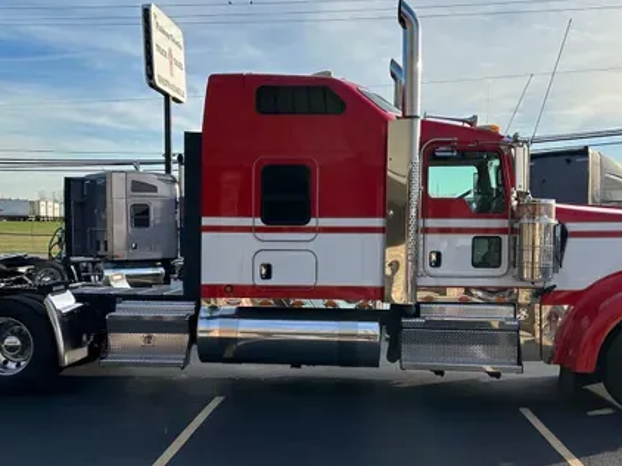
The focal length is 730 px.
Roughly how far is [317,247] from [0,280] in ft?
12.4

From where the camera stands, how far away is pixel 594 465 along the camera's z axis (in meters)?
5.62

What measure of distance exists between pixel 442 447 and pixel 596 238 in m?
2.76

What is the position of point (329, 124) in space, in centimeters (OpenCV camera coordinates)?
(18, -106, 713)

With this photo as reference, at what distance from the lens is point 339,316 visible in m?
7.26

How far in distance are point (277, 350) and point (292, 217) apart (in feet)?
4.32

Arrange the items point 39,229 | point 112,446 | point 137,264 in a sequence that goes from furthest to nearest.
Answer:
point 39,229, point 137,264, point 112,446

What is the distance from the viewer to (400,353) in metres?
7.22

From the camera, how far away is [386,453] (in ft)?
19.2

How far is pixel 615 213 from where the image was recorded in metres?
7.33

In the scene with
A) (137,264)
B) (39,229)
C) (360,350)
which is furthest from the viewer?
(39,229)

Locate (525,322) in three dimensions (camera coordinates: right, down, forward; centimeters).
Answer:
(211, 88, 720)

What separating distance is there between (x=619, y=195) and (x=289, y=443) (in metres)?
5.44

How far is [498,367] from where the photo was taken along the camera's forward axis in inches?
275

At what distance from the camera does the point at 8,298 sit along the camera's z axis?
776cm

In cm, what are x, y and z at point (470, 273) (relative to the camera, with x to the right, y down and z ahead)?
(159, 40, 726)

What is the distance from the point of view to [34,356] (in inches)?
303

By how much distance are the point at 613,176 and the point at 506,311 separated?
3.08m

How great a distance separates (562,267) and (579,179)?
202cm

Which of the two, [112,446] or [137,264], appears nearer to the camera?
[112,446]

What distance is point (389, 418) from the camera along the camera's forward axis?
22.8 feet

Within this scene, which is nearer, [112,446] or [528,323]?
[112,446]
